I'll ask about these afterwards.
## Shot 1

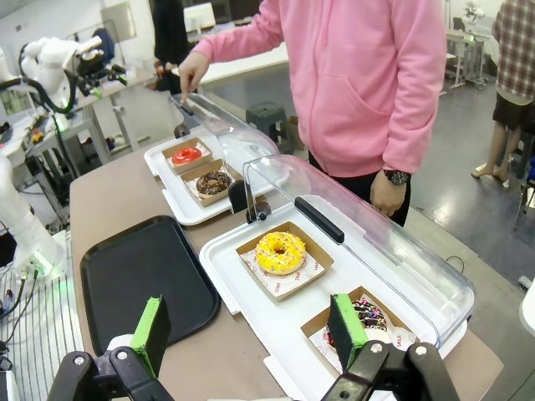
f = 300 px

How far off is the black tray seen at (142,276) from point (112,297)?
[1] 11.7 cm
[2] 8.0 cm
[2]
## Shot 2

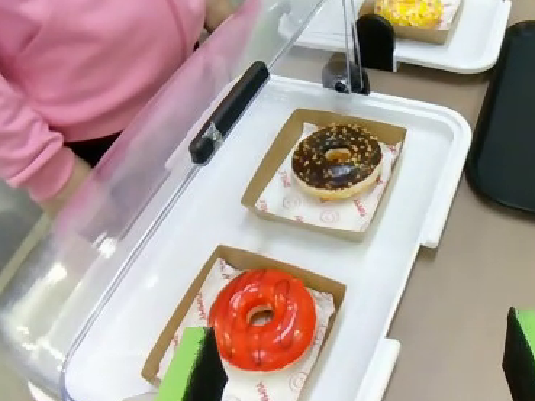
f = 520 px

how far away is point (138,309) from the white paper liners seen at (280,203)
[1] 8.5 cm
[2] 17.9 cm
[2]
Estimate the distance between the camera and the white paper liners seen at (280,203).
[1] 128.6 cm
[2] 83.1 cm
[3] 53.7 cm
[3]
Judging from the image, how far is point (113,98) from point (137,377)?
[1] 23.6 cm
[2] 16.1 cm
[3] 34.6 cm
[3]
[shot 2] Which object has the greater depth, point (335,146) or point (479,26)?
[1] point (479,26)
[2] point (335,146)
[1]
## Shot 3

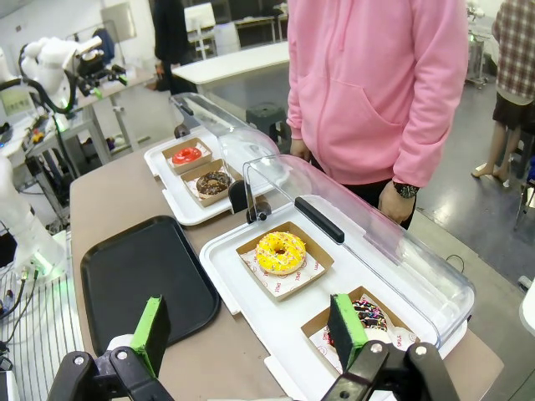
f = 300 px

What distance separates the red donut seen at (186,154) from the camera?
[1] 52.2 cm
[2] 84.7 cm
[2]
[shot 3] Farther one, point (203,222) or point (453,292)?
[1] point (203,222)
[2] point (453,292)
[1]
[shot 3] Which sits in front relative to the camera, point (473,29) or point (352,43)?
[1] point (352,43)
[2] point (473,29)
[1]
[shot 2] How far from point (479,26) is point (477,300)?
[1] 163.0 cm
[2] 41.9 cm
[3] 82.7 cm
[2]
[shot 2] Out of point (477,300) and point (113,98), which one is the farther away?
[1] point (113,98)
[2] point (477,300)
[1]
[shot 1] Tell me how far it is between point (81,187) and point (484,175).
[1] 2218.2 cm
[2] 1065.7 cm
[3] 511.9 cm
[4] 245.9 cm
[4]
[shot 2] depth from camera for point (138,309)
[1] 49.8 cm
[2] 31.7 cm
[1]
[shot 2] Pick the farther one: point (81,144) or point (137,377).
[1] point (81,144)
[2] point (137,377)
[1]
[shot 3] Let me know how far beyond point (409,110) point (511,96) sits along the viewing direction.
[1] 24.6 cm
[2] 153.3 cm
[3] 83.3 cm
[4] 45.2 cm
[3]
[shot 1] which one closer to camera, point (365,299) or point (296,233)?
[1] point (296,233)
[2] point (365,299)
[2]
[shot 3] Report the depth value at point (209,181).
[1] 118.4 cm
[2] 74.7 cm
[2]
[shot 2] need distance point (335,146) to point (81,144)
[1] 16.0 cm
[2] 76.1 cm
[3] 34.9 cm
[3]
